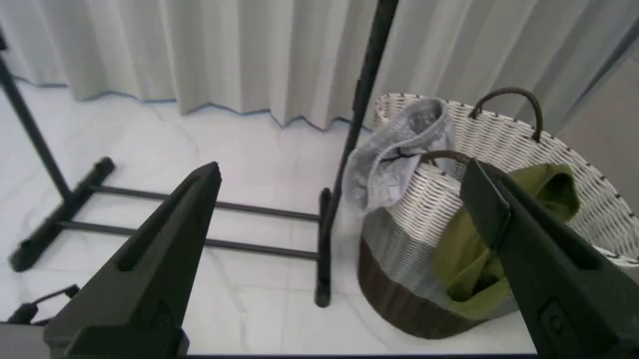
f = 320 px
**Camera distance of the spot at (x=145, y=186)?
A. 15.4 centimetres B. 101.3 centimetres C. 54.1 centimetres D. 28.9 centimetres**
B.

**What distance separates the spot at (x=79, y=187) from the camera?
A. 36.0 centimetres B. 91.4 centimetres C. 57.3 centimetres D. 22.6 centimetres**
B.

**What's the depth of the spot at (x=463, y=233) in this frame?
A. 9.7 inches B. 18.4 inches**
B.

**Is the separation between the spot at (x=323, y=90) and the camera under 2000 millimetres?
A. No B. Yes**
B.

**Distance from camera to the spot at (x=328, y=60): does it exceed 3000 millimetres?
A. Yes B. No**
B.

